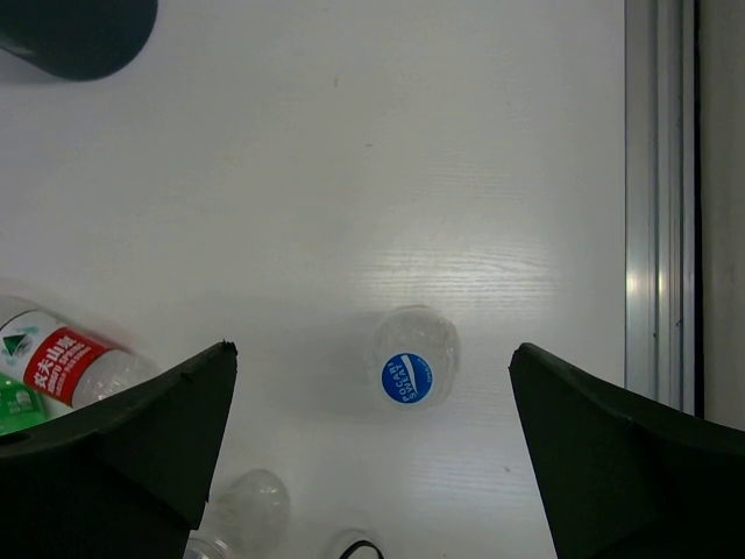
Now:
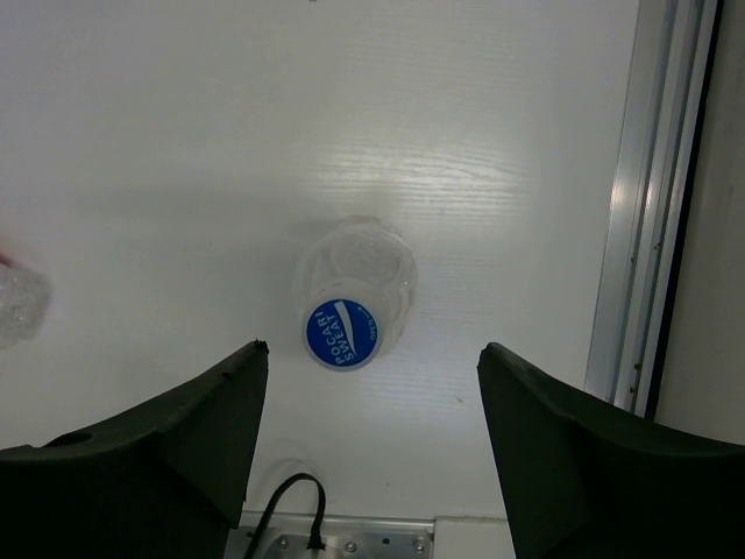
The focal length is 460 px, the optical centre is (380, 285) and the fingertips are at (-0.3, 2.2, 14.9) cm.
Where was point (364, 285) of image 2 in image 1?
[420, 346]
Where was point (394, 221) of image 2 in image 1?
[439, 309]
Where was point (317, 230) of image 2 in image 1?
[377, 317]
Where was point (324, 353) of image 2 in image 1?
[394, 393]
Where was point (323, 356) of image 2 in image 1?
[393, 396]
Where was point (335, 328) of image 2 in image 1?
[402, 375]
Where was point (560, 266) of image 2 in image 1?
[587, 341]
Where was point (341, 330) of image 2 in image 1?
[406, 375]
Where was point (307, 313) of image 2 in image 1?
[381, 367]
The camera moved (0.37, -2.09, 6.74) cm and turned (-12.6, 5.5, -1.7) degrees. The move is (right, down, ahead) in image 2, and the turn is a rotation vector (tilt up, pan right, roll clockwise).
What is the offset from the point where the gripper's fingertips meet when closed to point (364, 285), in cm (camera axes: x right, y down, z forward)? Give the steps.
In image 1: (420, 346)
Lens distortion: small
Corrected for the turn = (420, 346) rotated by (12.6, -5.5, 1.7) degrees = (375, 245)
Disparity in y = 245 - 285 = -40 px
Pixels from centre = 245 - 285 = -40 px
Depth = (focal length · move down - pixels from centre · move ahead) / disparity = (460 · (-2.09) - (-40) · 6.74) / (-40) = (-961.4 - (-269.6)) / (-40) = -691.8 / (-40) = 17.3 cm
Right of the camera = (x - centre x) · depth / focal length = (364 - 380) · 17.3 / 460 = -0.6 cm
Down from the camera = (y - centre y) · depth / focal length = (285 - 285) · 17.3 / 460 = 0.0 cm
From the fingertips = (right, down, depth) - fingertips = (-0.6, 0.0, 17.3) - (-0.3, 2.2, 14.9) = (-0.3, -2.2, 2.4) cm
Is that point where the fingertips would close? no
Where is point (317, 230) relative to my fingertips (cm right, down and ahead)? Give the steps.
In image 1: (377, 317)
Lens distortion: small, but the point shifts too little to triangulate reliably
Depth ≈ 35.7 cm
Right of the camera = (x - centre x) · depth / focal length = (317 - 380) · 35.7 / 460 = -4.9 cm
Down from the camera = (y - centre y) · depth / focal length = (230 - 285) · 35.7 / 460 = -4.3 cm
From the fingertips = (right, down, depth) - fingertips = (-4.9, -4.3, 35.7) - (-0.3, 2.2, 14.9) = (-4.6, -6.5, 20.8) cm
Is that point where the fingertips would close? no
